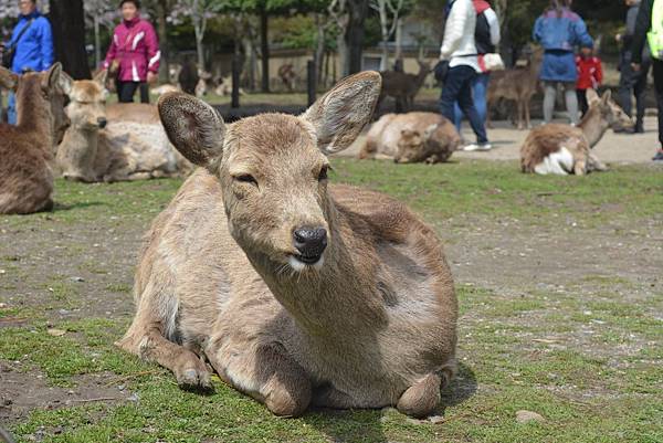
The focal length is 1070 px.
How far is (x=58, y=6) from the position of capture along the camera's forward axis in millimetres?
20031

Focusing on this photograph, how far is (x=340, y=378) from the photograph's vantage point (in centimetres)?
434

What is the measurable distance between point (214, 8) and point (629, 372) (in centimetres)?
4694

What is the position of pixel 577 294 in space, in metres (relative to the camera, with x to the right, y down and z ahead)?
(1.63, 0.48, 7.08)

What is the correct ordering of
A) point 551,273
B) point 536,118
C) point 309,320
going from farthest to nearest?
point 536,118 > point 551,273 > point 309,320

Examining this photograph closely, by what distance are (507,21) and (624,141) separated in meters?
23.4

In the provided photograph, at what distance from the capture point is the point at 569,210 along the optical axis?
10953mm

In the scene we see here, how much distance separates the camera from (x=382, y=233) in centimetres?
472

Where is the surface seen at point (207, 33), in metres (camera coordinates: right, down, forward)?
(-6.97, -10.54, 60.00)

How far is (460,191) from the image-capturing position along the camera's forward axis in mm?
12102

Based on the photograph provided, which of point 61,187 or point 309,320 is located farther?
point 61,187

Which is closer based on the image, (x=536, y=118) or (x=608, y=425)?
(x=608, y=425)

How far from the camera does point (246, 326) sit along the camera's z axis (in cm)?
472

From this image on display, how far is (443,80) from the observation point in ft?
52.9

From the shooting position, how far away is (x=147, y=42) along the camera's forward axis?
15211 millimetres

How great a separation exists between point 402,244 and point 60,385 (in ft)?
5.34

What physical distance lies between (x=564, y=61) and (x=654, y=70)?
14.3ft

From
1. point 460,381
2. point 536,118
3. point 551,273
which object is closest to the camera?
point 460,381

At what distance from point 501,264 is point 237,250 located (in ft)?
11.4

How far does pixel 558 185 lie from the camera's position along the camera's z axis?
41.7 ft

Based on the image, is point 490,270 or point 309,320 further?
point 490,270

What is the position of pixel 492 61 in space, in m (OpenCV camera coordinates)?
(2.42, -2.41, 16.08)

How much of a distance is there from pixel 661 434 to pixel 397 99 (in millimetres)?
25165
